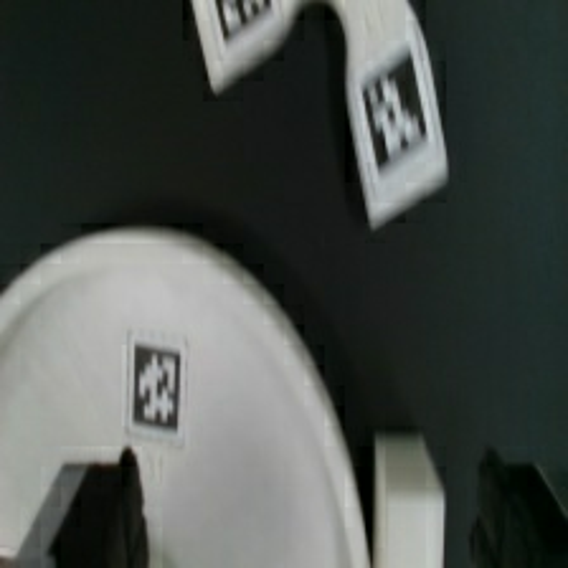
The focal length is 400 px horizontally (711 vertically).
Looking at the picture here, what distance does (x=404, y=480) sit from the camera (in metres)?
0.16

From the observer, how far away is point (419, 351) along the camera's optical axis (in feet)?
0.56

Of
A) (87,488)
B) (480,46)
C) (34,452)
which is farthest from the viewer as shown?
(34,452)

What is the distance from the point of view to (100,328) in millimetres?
173

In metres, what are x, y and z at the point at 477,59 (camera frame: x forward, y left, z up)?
(0.159, -0.075, 0.049)

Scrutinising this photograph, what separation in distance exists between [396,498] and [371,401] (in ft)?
0.09

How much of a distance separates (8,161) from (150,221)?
0.06 meters

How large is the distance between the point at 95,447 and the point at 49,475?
2.3 cm

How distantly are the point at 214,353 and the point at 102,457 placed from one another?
2.28 inches

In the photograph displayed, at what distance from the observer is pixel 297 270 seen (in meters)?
0.17

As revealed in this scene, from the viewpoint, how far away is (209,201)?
0.17m

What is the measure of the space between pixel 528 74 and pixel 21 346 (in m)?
0.22

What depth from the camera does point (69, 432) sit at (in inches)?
7.01

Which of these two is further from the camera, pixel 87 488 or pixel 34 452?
pixel 34 452

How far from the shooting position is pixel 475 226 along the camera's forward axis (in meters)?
0.16

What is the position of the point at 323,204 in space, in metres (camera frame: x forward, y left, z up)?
(0.166, -0.015, 0.018)

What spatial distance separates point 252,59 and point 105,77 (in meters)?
0.06

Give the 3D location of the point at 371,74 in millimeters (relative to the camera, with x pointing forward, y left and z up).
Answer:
(150, -31, 43)

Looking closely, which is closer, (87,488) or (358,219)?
(87,488)

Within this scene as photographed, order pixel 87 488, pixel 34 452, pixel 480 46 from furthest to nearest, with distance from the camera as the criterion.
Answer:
pixel 34 452 → pixel 480 46 → pixel 87 488

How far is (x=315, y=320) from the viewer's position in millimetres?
170

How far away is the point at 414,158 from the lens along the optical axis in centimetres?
15.2
